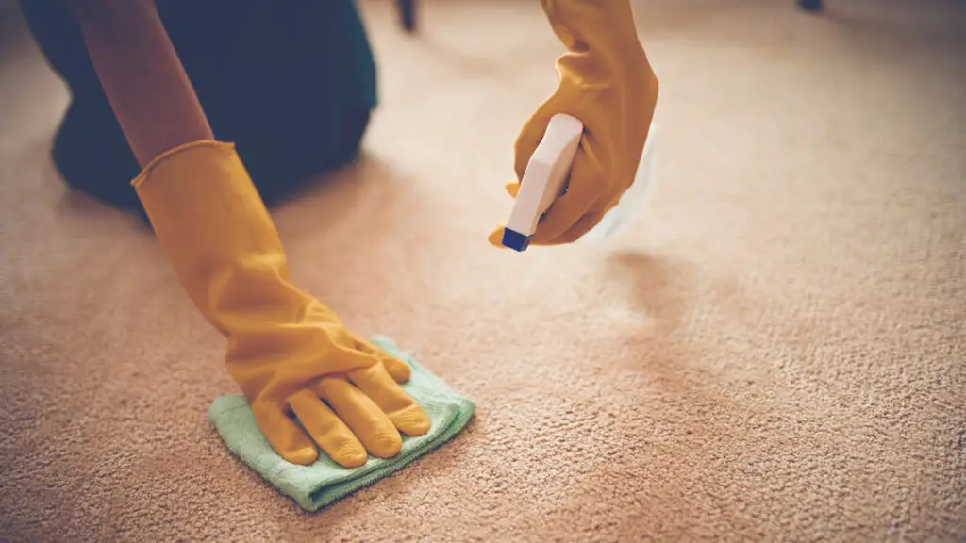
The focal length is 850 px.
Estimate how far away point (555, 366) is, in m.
0.676
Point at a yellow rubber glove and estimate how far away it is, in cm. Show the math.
Position in the image: (272, 315)
Endpoints: (158, 156), (385, 457)
Apparent span = √((385 - 158)² + (457 - 156)²) = 377 px
Real span ≈ 27.8 cm
Distance from the camera = focal length × real span / apparent span = 850 × 27.8 / 377 = 62.7 cm
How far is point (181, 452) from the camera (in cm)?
62.5
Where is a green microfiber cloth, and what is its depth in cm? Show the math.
Position in the image: (325, 469)
Endpoints: (242, 460), (474, 410)
Apparent span = √((474 - 242)² + (460 - 410)²) = 237 px
Real span ≈ 17.0 cm
Distance from the camera = focal length × real span / apparent span = 850 × 17.0 / 237 = 61.0 cm
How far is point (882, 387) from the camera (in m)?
0.632
